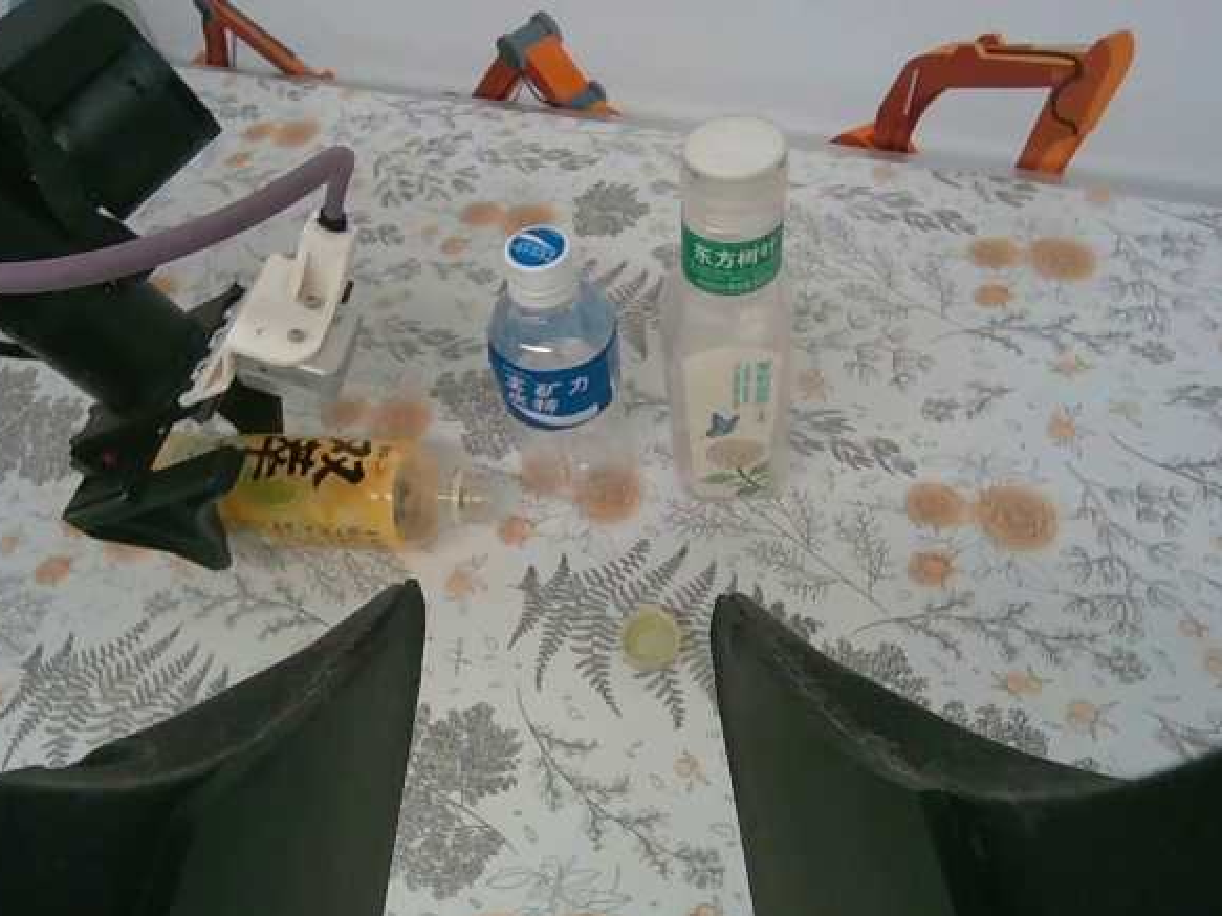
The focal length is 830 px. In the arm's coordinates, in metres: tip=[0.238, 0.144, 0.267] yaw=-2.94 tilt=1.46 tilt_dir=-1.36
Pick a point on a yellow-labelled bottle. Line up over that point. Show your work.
Yellow-labelled bottle: pixel (359, 493)
Where the gripper would land: (659, 868)
Error right in the picture ≈ -0.141 m
Error up in the picture ≈ 0.172 m
Picture right, in the arm's axes = (cos(yaw), sin(yaw)) = (cos(-2.94), sin(-2.94)) = (-0.980, -0.200)
Picture up, in the arm's axes = (-sin(yaw), cos(yaw)) = (0.200, -0.980)
Move = error right × picture right + error up × picture up = -0.141 × (-0.980, -0.200) + 0.172 × (0.200, -0.980) = (0.173, -0.140) m
Target = tip + move = (0.238, 0.144) + (0.173, -0.140) = (0.411, 0.004) m
Length of the move = √(0.173² + (-0.140)²) = 0.223 m
Lined up before the move (within 0.02 m)? 0.223 ≥ 0.02, so no
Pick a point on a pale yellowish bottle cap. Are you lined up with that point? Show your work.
Pale yellowish bottle cap: pixel (648, 634)
Where the gripper would land: (659, 868)
Error right in the picture ≈ 0.001 m
Error up in the picture ≈ 0.106 m
Picture right, in the arm's axes = (cos(yaw), sin(yaw)) = (cos(-2.94), sin(-2.94)) = (-0.980, -0.200)
Picture up, in the arm's axes = (-sin(yaw), cos(yaw)) = (0.200, -0.980)
Move = error right × picture right + error up × picture up = 0.001 × (-0.980, -0.200) + 0.106 × (0.200, -0.980) = (0.020, -0.104) m
Target = tip + move = (0.238, 0.144) + (0.020, -0.104) = (0.258, 0.040) m
Length of the move = √(0.020² + (-0.104)²) = 0.106 m
Lined up (within 0.02 m)? 0.106 ≥ 0.02, so no
